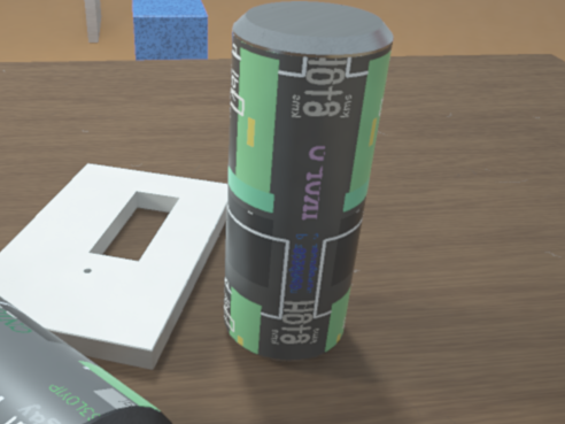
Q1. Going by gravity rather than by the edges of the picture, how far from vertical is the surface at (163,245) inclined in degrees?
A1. 90

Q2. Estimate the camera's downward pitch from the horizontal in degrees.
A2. 31

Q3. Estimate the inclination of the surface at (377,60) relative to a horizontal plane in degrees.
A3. 90

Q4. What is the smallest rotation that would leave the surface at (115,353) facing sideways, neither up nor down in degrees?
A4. 0

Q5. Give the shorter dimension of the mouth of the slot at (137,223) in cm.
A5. 2.6

